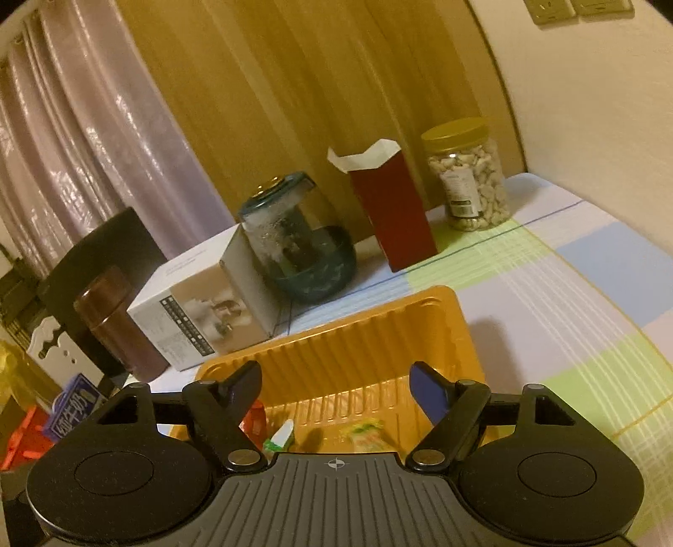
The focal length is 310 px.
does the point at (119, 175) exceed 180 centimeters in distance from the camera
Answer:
No.
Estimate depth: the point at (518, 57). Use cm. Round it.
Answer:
The point at (518, 57) sits about 30 centimeters away.
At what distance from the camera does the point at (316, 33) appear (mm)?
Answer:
343 millimeters, roughly.
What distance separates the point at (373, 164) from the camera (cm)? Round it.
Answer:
Around 34 centimeters.
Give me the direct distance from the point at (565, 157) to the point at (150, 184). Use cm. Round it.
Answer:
Just about 152 centimeters.
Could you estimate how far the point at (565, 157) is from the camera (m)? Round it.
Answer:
Roughly 0.34 meters.
